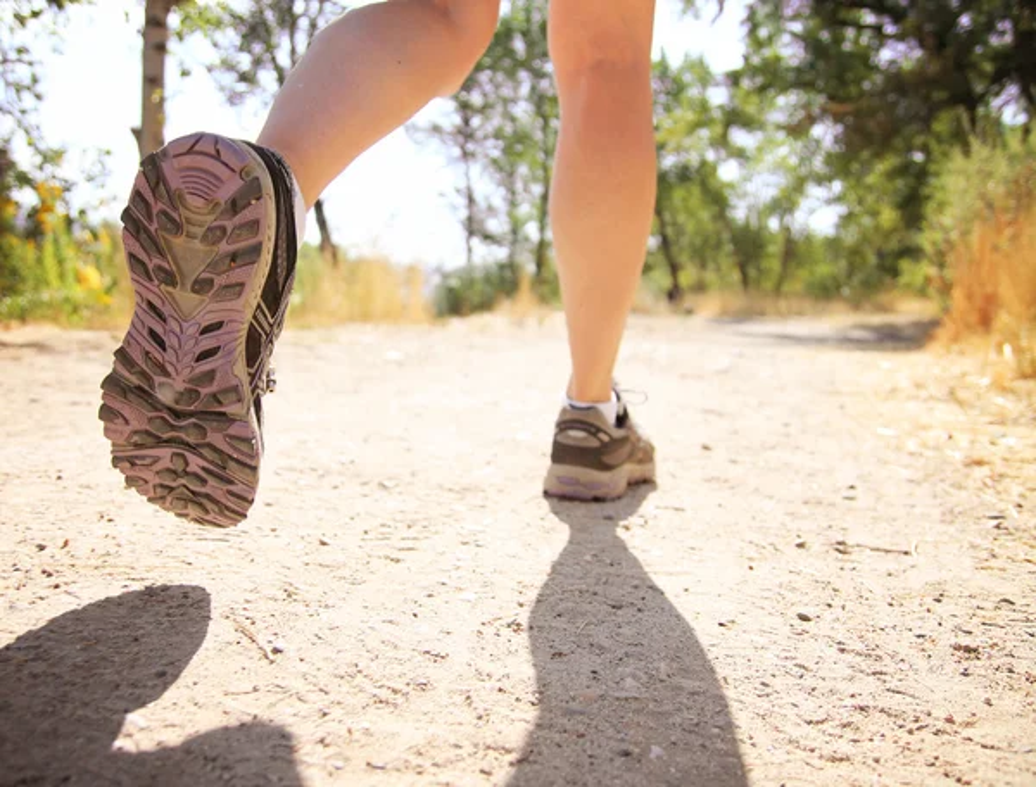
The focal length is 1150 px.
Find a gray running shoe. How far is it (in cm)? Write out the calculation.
Position in the image: (199, 325)
Edge pixels: (182, 515), (220, 138)
Size in the image = √((220 − 182)² + (515 − 138)²) = 379 px
Actual size ≈ 25.5 cm
Distance = focal length × actual size ÷ size in the image = 1150 × 25.5 ÷ 379 = 77.4 cm
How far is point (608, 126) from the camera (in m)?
0.833
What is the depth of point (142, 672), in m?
0.754
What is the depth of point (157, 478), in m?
0.775
